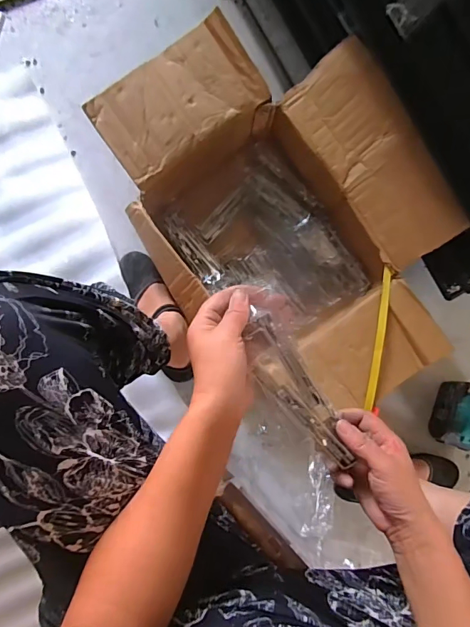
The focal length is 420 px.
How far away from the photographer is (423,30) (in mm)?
544

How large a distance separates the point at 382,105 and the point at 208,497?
635mm

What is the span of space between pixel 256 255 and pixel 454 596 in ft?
1.973

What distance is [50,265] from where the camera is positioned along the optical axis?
2.506 feet

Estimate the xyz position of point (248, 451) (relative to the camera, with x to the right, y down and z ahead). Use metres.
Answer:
(0.025, 0.270, 0.790)

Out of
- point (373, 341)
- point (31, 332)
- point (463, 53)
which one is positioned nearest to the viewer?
point (31, 332)

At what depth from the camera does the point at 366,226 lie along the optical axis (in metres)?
0.726

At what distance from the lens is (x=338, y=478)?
1.419 feet

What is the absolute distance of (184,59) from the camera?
27.24 inches

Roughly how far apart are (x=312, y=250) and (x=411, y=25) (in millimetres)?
345

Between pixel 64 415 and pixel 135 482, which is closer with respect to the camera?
pixel 64 415

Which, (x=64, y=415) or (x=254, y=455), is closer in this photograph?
(x=64, y=415)

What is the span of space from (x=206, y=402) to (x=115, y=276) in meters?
0.449

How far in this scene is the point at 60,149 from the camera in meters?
0.811

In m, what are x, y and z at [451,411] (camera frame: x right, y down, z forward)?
(0.415, 0.193, 0.812)

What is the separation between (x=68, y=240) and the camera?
2.551ft

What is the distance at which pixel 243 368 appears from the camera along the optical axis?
368mm

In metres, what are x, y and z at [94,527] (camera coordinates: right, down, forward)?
(-0.119, 0.182, 0.335)

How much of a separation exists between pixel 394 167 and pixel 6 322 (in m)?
0.617

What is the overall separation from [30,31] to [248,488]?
0.965 metres

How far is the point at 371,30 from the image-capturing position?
618 millimetres

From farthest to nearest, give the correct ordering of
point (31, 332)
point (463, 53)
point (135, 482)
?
point (463, 53)
point (135, 482)
point (31, 332)

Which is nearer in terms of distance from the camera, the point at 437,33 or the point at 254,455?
the point at 437,33
